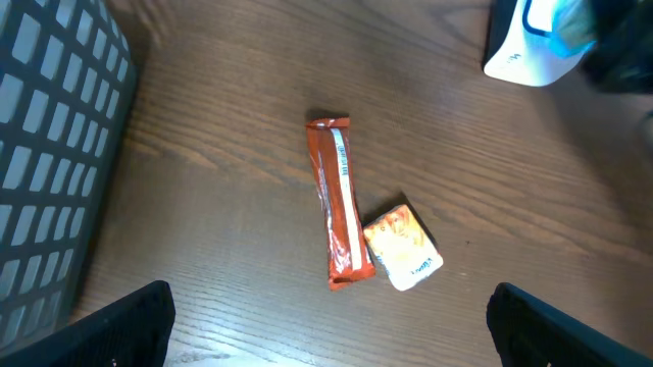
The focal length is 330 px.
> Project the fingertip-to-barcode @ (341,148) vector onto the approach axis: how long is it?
10.1 in.
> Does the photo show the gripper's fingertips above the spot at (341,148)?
No.
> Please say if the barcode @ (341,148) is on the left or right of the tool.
Right.
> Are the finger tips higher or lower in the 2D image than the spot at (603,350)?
Higher.
